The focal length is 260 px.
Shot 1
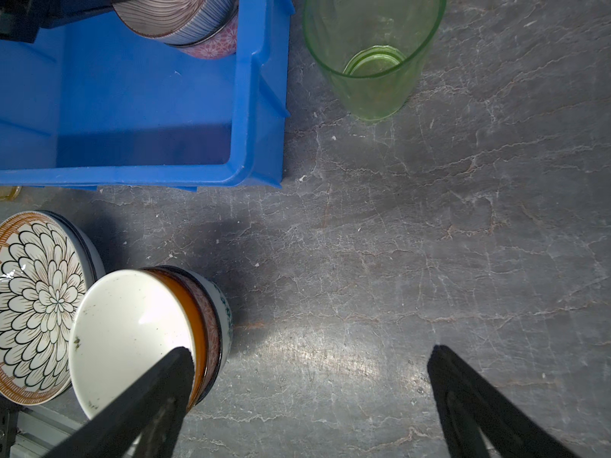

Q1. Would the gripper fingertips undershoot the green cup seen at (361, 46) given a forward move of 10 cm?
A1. yes

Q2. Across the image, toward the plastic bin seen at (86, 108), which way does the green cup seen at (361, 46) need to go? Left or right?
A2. left

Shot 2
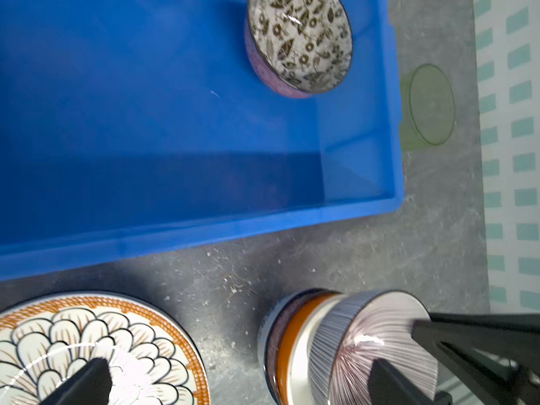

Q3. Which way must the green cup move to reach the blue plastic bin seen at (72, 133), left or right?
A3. left

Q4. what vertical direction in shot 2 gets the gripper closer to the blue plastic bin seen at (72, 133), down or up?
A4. up

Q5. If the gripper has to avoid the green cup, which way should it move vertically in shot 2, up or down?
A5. down

